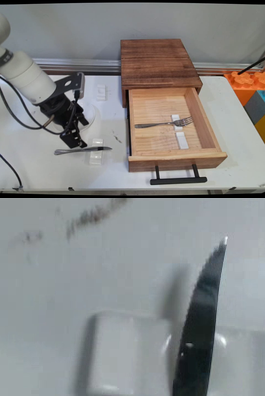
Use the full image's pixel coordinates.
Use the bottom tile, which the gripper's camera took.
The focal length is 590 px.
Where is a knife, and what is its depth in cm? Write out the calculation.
Position in the image: (195, 356)
Endpoints: (175, 368), (209, 374)
Apparent size = √((209 - 175)² + (374 - 368)²) = 35 px
Actual size ≈ 1.6 cm
Distance = focal length · actual size / apparent size = 590 · 1.6 / 35 = 27.0 cm
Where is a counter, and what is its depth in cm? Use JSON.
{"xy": [89, 213], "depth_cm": 29.6}
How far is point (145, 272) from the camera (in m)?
0.296
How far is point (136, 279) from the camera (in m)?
0.295
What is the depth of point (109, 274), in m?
0.294
